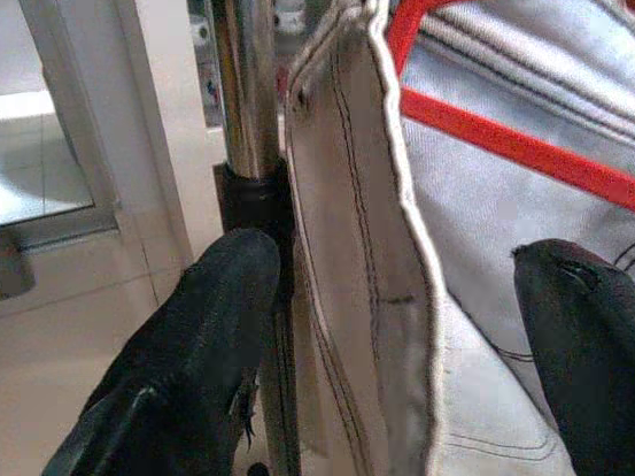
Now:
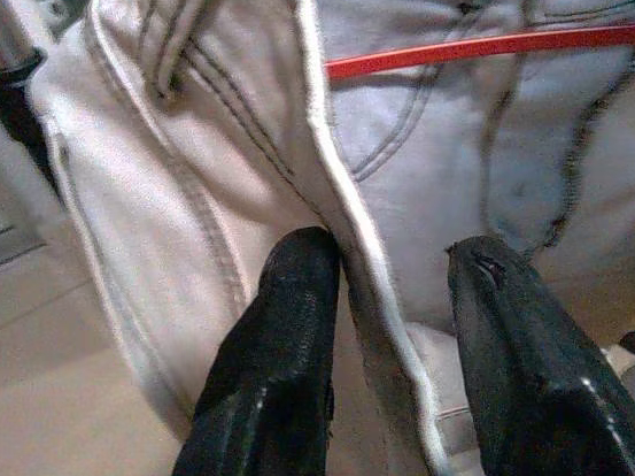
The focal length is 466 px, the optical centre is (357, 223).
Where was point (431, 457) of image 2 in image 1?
moved
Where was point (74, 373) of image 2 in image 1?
hidden
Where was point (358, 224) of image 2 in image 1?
moved
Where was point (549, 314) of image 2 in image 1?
on the gripper
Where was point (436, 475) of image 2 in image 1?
on the gripper
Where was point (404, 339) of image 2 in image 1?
moved
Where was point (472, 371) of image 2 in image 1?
on the gripper
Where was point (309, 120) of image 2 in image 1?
moved
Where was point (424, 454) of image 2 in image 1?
on the gripper
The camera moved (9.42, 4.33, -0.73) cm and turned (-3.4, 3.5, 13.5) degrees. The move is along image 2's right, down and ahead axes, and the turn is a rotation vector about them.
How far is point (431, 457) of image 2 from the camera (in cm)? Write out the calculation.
In image 1: it moved, so can't triangulate
Depth ~ 7.9 cm
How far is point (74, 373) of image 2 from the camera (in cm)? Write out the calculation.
In image 1: hidden, so can't triangulate
Depth ~ 93.8 cm
